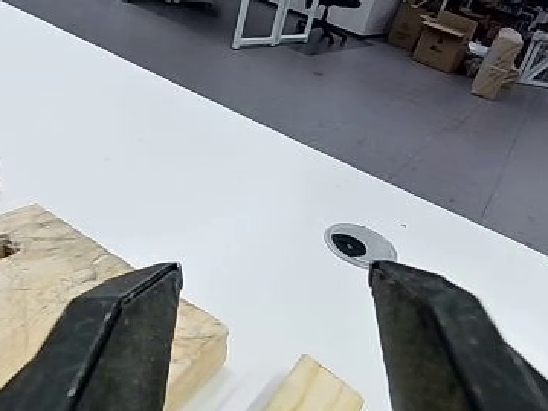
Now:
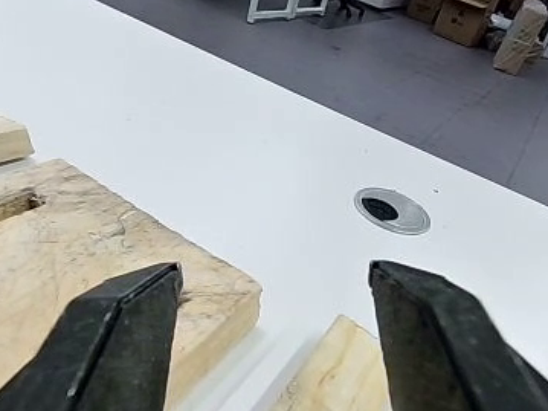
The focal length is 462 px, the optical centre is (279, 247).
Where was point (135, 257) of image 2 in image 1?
hidden
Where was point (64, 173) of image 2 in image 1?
[39, 219]
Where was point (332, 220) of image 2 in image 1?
[302, 257]
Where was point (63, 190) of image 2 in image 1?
[38, 236]
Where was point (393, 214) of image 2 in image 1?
[361, 250]
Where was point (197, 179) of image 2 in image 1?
[172, 218]
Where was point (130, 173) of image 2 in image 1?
[106, 213]
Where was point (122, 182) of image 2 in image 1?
[98, 223]
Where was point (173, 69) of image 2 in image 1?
[152, 106]
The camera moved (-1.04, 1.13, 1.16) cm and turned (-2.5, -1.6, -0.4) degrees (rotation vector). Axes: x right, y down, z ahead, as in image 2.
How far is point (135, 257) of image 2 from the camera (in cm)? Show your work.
Match in image 1: hidden, so can't triangulate
Depth ≈ 19.9 cm
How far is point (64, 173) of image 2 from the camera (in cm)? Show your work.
Match in image 1: (39, 219)
Lens distortion: small
Corrected for the turn = (39, 219) rotated by (2.5, 1.6, 0.4) degrees = (55, 198)
Disparity in y = 198 - 173 = 25 px
Pixels from centre = 198 - 247 = -49 px
Depth = (focal length × move down - pixels from centre × move ahead) / disparity = (462 × 1.13 - (-49) × 1.16) / 25 = (522.06 - (-56.84)) / 25 = 578.9 / 25 = 23.2 cm
